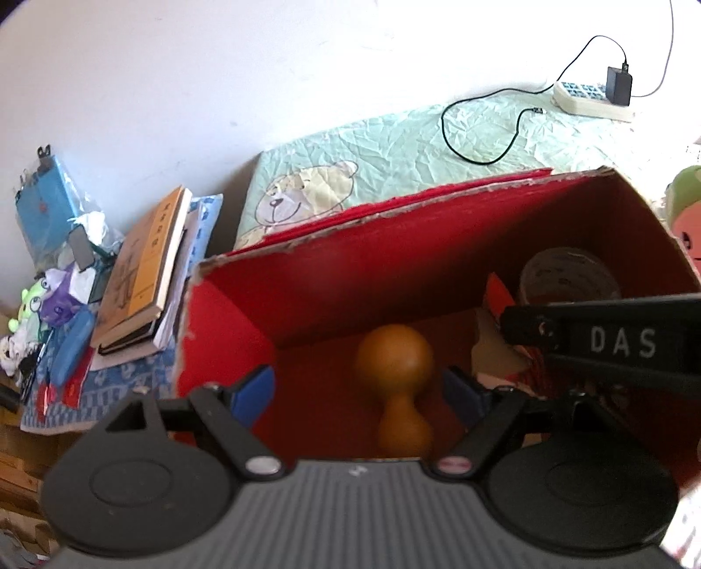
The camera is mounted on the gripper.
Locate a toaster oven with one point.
This image doesn't seem to have a toaster oven in it.
